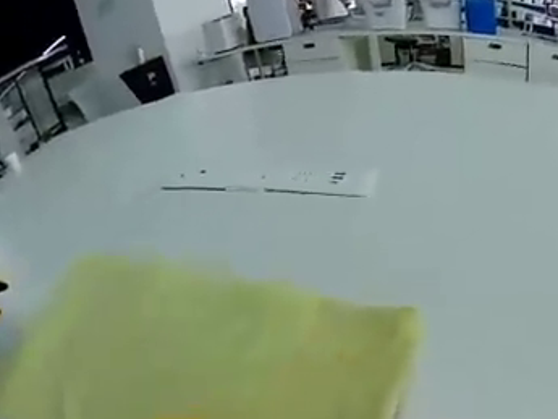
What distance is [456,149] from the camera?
0.39 metres

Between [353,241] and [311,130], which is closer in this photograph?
[353,241]

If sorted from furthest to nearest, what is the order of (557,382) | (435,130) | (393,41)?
(393,41)
(435,130)
(557,382)

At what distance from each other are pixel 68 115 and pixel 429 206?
687.2 cm

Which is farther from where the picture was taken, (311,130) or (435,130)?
(311,130)

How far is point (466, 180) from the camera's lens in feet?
1.08

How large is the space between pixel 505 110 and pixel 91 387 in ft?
2.25

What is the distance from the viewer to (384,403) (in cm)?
15.6

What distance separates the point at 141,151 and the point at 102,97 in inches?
53.94

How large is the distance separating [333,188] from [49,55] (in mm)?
7012

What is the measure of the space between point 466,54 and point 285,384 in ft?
6.94

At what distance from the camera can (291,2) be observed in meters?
2.08

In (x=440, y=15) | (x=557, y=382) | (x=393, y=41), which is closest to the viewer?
(x=557, y=382)

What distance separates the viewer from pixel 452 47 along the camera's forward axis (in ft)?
11.74

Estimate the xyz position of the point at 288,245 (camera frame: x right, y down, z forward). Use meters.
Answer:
(0.009, 0.032, 0.302)

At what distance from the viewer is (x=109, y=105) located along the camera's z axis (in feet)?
5.74

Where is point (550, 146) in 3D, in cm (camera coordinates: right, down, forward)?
(37.5, -10.9, 36.4)

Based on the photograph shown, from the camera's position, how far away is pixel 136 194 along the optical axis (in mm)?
495

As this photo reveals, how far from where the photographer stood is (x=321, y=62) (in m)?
2.09

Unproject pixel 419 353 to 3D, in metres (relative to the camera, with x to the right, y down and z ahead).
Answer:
(0.087, 0.087, 0.183)

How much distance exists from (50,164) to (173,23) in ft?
6.38

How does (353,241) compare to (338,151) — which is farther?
(338,151)

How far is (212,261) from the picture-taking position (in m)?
0.31
